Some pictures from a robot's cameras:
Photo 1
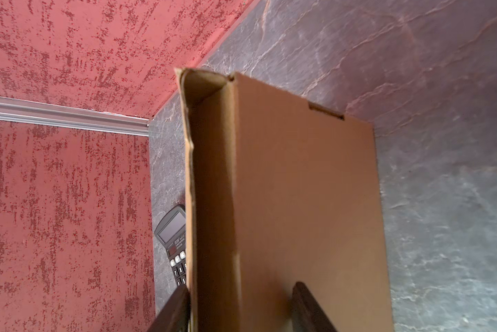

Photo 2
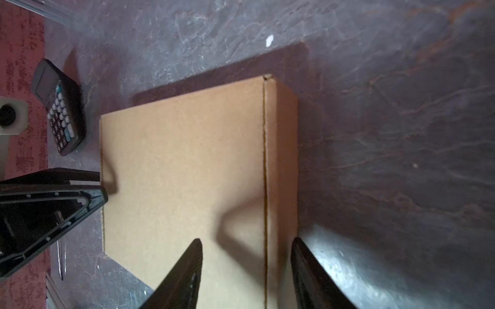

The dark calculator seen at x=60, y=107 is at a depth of 0.324 m.
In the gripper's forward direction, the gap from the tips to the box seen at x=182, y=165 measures 0.040 m.
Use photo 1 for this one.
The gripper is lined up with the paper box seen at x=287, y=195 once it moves 0.022 m right and 0.032 m up.
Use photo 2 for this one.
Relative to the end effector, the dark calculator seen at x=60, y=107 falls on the left.
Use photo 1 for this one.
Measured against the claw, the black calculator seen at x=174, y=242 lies left.
